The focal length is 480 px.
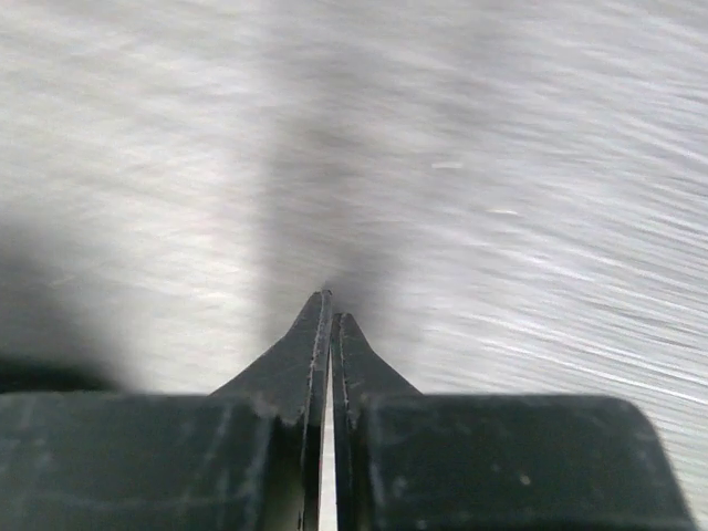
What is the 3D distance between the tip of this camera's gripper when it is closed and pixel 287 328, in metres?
0.015

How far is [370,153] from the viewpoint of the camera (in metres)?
0.138

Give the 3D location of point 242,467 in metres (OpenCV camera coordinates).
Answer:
(-0.008, 0.015, 0.035)

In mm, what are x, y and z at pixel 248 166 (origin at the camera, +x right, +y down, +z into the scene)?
(-31, -29, 138)

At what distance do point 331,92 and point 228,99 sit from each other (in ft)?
0.095

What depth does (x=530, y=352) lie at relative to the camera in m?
0.159

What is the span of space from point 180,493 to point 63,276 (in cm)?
14.1

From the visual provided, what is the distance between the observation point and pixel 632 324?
0.157 m

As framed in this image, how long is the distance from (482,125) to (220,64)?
0.075 m

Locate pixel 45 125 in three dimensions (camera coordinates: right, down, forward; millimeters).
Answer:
(-88, -40, 133)

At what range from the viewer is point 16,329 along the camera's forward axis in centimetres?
15.0

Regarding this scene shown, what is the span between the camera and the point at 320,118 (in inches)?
5.32

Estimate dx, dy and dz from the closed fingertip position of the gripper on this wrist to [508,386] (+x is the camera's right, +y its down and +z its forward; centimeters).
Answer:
(5.9, 2.3, 1.3)

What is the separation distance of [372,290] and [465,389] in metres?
0.048

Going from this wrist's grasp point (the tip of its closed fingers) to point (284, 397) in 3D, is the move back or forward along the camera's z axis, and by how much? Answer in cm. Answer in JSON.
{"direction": "back", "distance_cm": 6.9}

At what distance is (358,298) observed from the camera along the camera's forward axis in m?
0.151

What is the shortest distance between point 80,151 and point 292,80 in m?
0.065

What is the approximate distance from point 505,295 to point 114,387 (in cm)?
13.2

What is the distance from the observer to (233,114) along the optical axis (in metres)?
0.134

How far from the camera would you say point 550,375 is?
0.162 m

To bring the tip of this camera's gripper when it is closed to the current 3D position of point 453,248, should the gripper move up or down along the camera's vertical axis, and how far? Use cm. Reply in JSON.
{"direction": "up", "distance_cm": 2.3}

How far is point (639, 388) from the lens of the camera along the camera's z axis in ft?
0.539
